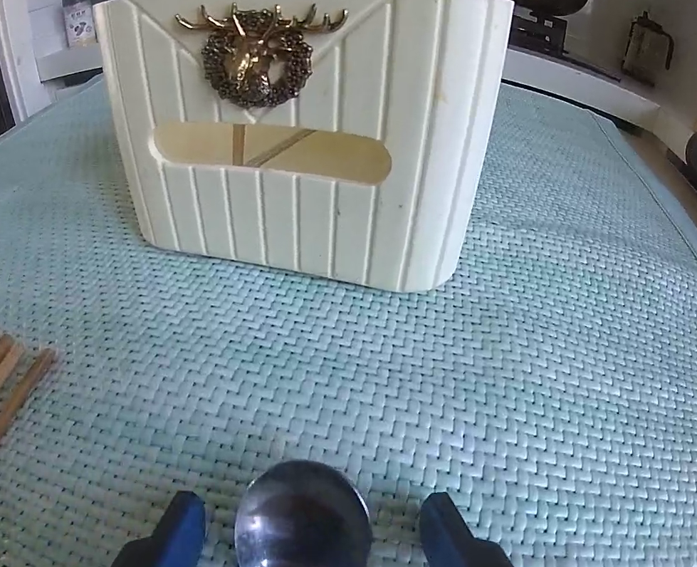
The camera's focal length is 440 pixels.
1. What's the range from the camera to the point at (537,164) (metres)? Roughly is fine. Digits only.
0.33
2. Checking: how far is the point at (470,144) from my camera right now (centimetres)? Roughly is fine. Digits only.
15
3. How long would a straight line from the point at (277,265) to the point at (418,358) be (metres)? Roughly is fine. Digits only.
0.07
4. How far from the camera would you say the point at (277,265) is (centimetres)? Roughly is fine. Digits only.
19
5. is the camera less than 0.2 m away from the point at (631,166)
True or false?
false
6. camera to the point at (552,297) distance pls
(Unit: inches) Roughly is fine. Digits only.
8
